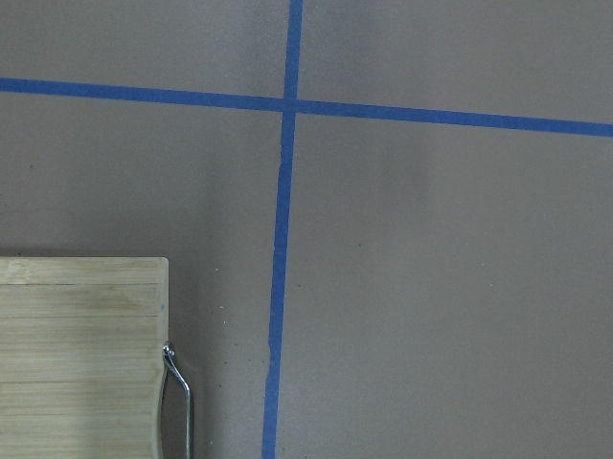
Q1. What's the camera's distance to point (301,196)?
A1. About 35 centimeters.

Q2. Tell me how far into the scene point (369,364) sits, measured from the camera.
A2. About 35 centimeters.

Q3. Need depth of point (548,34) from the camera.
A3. About 36 centimeters.

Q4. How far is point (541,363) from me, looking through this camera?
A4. About 35 centimeters.

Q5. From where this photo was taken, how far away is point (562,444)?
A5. About 35 centimeters.

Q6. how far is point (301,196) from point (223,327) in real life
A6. About 12 centimeters.

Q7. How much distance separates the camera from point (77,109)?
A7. About 34 centimeters.

